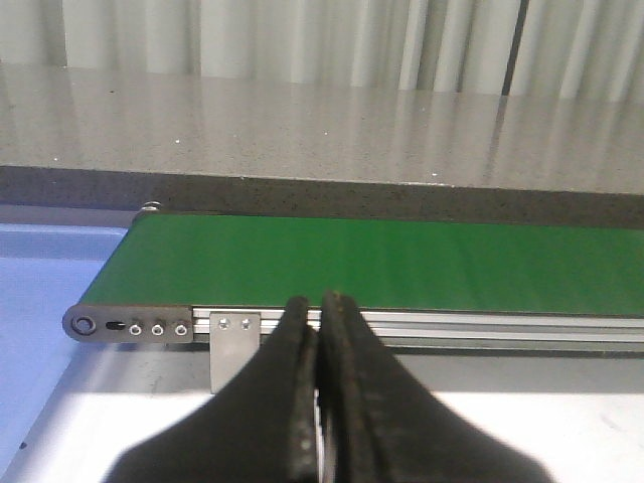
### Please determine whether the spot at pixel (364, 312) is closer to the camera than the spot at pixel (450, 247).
yes

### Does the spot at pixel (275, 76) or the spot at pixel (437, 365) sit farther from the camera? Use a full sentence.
Seen from the camera, of the spot at pixel (275, 76) and the spot at pixel (437, 365) the further one is the spot at pixel (275, 76).

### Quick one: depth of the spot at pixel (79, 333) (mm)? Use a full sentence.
The spot at pixel (79, 333) appears at a camera distance of 322 millimetres.

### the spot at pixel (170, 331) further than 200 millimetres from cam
yes

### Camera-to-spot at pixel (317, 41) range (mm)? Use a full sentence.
From where the picture was taken, the spot at pixel (317, 41) is about 1065 millimetres away.

